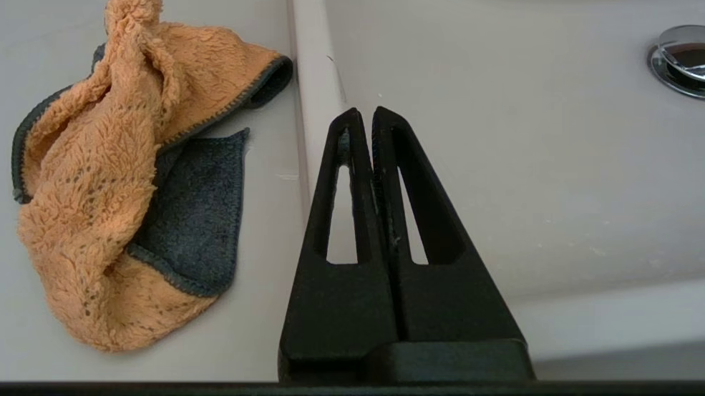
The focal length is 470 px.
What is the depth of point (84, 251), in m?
0.170
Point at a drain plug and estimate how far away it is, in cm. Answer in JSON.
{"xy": [702, 61], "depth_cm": 31.6}
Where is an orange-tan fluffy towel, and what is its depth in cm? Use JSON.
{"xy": [127, 230], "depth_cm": 17.8}
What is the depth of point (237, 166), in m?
0.234
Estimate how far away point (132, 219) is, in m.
0.180
